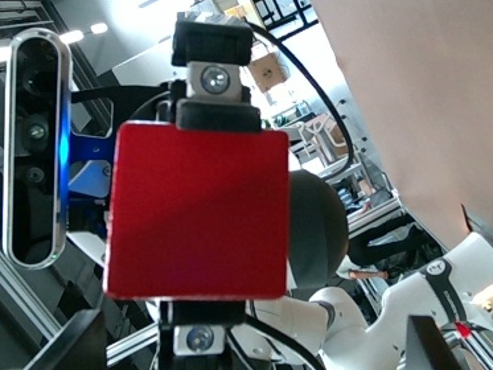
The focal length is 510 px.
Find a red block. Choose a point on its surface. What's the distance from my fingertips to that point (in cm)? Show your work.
Where the fingertips would meet: at (261, 325), depth ≈ 16.4 cm
Red block: at (200, 200), depth ≈ 13.5 cm
Ahead = object depth − fingertip depth = 13.5 − 16.4 = -2.9 cm
Right of the fingertips ≈ -1.4 cm
Down from the fingertips ≈ -4.4 cm
Total distance = √(ahead² + right² + down²) = √((-2.9)² + (-1.4)² + (-4.4)²) = 5.5 cm
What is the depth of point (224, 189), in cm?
13.7
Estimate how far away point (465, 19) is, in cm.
65.2
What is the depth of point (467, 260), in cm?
98.9
